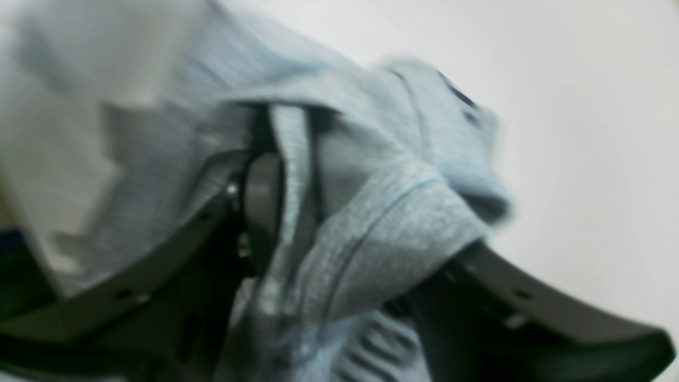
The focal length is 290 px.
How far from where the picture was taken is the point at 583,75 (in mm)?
204

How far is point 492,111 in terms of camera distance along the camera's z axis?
19.7cm

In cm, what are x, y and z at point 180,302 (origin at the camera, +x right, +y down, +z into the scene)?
(-3.4, 2.4, 6.3)

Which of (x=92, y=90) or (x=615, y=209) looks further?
(x=615, y=209)

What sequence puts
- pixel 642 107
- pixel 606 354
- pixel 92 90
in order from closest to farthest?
pixel 606 354 < pixel 92 90 < pixel 642 107

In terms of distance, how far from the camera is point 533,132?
0.670 ft

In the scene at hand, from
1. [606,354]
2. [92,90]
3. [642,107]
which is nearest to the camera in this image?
[606,354]

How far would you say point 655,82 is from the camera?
0.21 meters

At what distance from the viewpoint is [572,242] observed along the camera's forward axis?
22.2cm

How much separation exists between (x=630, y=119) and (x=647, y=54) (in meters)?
0.05

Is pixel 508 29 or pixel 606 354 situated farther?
pixel 508 29

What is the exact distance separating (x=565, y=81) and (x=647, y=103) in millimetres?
76

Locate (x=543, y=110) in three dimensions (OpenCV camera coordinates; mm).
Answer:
(144, -57, 203)

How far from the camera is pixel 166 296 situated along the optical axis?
0.189 feet

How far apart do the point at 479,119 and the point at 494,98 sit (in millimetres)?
18

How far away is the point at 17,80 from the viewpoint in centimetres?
14.9

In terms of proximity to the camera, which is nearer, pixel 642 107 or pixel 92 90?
pixel 92 90

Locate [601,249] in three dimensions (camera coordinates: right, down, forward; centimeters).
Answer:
(20.9, 4.6, 22.8)

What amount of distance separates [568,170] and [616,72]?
0.08m

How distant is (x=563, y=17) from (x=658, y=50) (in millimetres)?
87

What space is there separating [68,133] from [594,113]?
33.9 centimetres

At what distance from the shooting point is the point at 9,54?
5.76 inches

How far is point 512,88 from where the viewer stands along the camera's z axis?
19.7 centimetres
